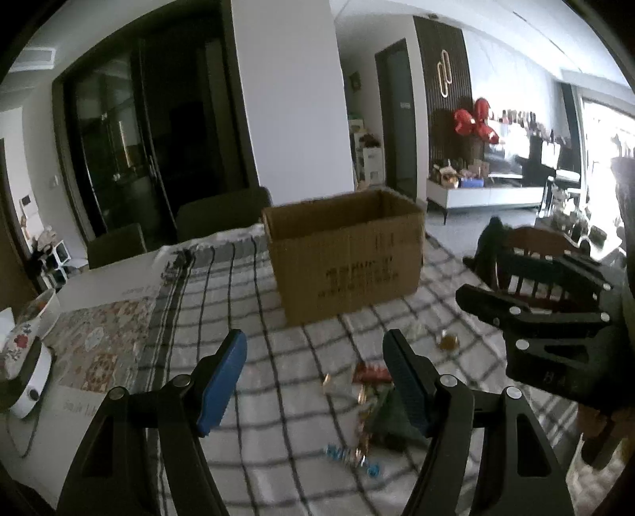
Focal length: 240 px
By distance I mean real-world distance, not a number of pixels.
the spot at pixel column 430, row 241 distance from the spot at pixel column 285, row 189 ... 111 cm
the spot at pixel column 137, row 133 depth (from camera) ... 113 cm
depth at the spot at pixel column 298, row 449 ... 22 cm
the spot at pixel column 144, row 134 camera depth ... 115 cm
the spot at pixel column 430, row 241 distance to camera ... 54 cm
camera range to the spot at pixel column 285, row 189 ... 145 cm
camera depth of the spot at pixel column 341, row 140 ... 134 cm
